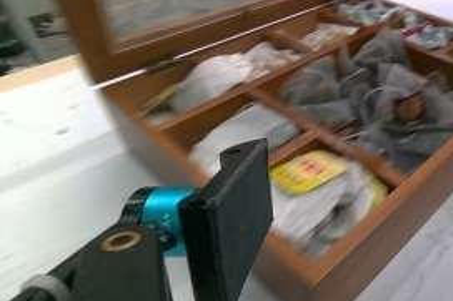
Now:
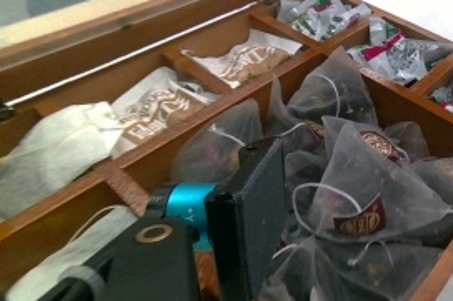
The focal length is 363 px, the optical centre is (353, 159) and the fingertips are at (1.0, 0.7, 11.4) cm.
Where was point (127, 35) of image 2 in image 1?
[244, 20]
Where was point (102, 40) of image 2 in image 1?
[231, 21]
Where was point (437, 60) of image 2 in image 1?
out of view
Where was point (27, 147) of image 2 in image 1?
[194, 76]
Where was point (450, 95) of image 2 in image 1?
out of view
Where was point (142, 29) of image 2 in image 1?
[252, 16]
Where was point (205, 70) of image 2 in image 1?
[294, 42]
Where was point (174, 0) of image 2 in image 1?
out of view
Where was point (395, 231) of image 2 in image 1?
[430, 125]
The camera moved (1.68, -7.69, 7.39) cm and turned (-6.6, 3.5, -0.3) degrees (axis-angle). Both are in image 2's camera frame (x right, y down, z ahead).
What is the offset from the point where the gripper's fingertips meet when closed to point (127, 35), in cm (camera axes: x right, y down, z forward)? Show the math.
Same point in image 1: (244, 20)
Lens distortion: small
Without the rotation = (244, 20) rotated by (6.6, -3.5, 0.3) degrees = (214, -35)
Parallax in x = 214 - 127 = 87 px
Pixels from centre = 214 - 353 = -139 px
Depth = (focal length · move right - pixels from centre · move ahead) / parallax = (363 · 1.68 - (-139) · 7.39) / 87 = (609.84 - (-1027.21)) / 87 = 1637.05 / 87 = 18.8 cm
Right of the camera = (x - centre x) · depth / focal length = (127 - 353) · 18.8 / 363 = -11.7 cm
Down from the camera = (y - centre y) · depth / focal length = (35 - 159) · 18.8 / 363 = -6.4 cm
Offset = (right, down, depth) - fingertips = (-11.7, -6.4, 18.8) - (1.0, 0.7, 11.4) = (-12.7, -7.1, 7.4) cm
If I closed now, would that point be between the fingertips? no
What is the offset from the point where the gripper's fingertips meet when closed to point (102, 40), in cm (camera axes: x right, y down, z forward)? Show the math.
Same point in image 1: (231, 21)
Lens distortion: small
Without the rotation = (231, 21) rotated by (6.6, -3.5, 0.3) degrees = (199, -34)
Parallax in x = 199 - 102 = 97 px
Pixels from centre = 199 - 353 = -154 px
Depth = (focal length · move right - pixels from centre · move ahead) / parallax = (363 · 1.68 - (-154) · 7.39) / 97 = (609.84 - (-1138.06)) / 97 = 1747.9 / 97 = 18.0 cm
Right of the camera ≈ -12.6 cm
Down from the camera ≈ -6.0 cm
Offset = (right, down, depth) - fingertips = (-12.6, -6.0, 18.0) - (1.0, 0.7, 11.4) = (-13.6, -6.7, 6.6) cm
If I closed now, would that point be between the fingertips? no
